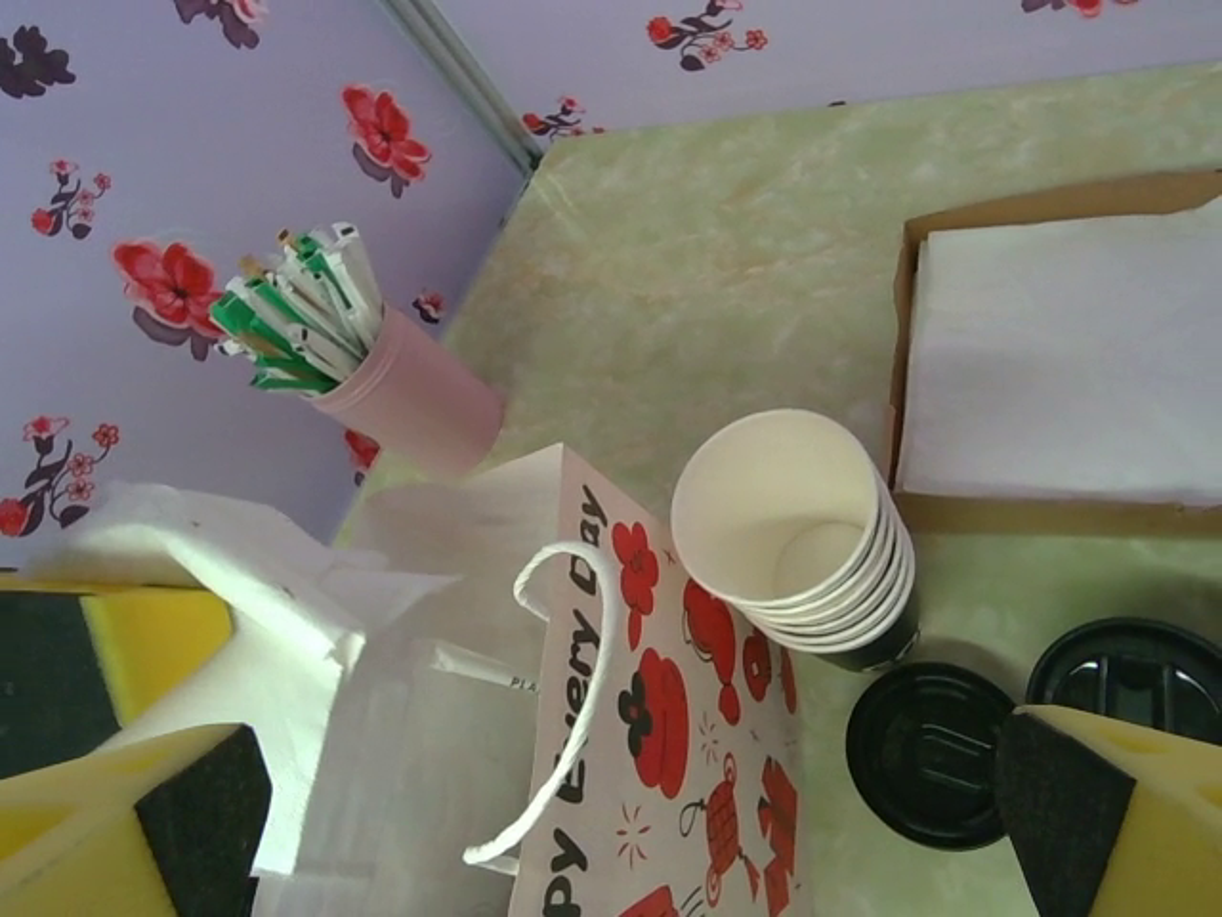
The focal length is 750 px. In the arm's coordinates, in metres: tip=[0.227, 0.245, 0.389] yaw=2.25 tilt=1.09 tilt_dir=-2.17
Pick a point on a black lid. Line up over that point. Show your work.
Black lid: at (927, 721)
Going straight down, the gripper lands at: (1004, 886)
Gap right in the picture: about -0.014 m
Gap up in the picture: about 0.077 m
Picture right, in the arm's axes = (cos(yaw), sin(yaw)) = (cos(2.25), sin(2.25)) = (-0.628, 0.778)
Picture up, in the arm's axes = (-sin(yaw), cos(yaw)) = (-0.778, -0.628)
Move = gap right * picture right + gap up * picture up = -0.014 * (-0.628, 0.778) + 0.077 * (-0.778, -0.628) = (-0.051, -0.059) m
Target = tip + move = (0.227, 0.245) + (-0.051, -0.059) = (0.176, 0.186) m
Length of the move = sqrt((-0.051)^2 + (-0.059)^2) = 0.078 m
Lined up before moving (within 0.02 m)? 0.078 >= 0.02, so no
